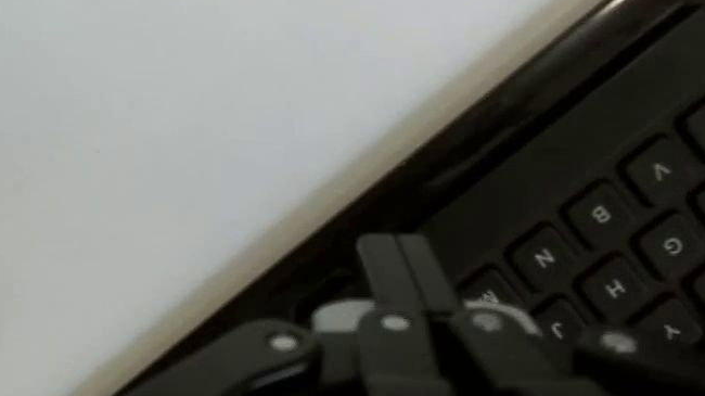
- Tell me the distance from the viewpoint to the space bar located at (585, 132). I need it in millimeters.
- Roughly 220 mm from the viewpoint.
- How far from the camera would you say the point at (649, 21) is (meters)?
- The depth is 0.219 m.
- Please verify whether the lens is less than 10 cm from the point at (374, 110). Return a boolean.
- False
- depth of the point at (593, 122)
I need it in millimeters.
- It's roughly 219 mm from the lens.
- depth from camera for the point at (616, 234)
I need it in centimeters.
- The camera is 22.3 cm from the point at (616, 234).
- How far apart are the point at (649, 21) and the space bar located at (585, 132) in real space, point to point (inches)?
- Looks like 1.3 in.
